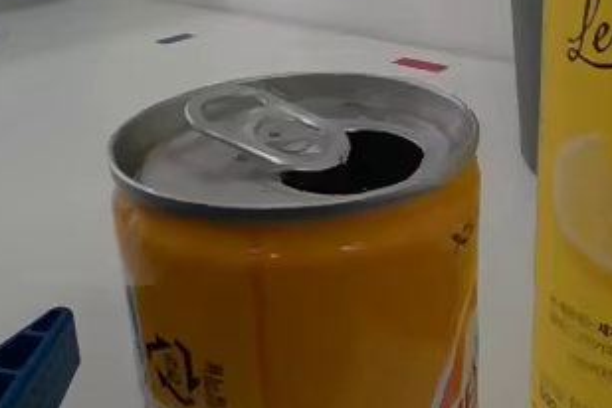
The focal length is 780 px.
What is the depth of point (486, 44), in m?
0.63
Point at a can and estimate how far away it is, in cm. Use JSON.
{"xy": [302, 304], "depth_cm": 9.1}
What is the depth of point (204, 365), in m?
0.10
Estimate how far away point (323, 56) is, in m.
0.64
